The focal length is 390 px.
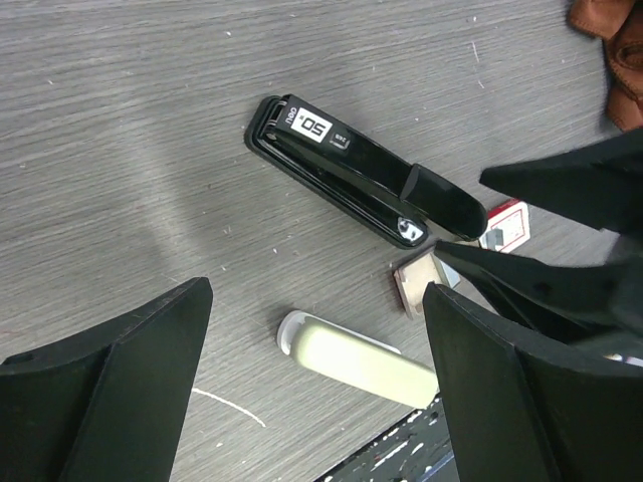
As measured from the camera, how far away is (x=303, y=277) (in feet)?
0.87

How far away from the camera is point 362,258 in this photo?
0.29m

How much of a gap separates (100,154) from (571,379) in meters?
0.22

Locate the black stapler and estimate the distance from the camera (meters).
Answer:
[352,181], 0.232 meters

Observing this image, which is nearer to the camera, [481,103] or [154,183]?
[154,183]

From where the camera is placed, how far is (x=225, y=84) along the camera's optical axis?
0.23 m

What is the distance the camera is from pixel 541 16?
35.5 centimetres

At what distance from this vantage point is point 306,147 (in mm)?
215

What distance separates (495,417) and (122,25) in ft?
0.77

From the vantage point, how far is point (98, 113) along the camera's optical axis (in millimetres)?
199

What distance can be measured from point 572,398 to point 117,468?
9.0 cm

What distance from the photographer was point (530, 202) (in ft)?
0.75

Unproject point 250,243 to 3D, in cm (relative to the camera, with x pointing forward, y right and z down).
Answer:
(24.5, -4.4, 0.1)

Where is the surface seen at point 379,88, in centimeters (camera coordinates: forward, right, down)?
(27.9, 4.1, -10.9)

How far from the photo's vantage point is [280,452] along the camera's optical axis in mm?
270

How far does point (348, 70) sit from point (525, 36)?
0.20m

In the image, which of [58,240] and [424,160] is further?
[424,160]

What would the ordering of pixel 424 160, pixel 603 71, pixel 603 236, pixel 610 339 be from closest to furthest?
pixel 610 339 < pixel 424 160 < pixel 603 71 < pixel 603 236
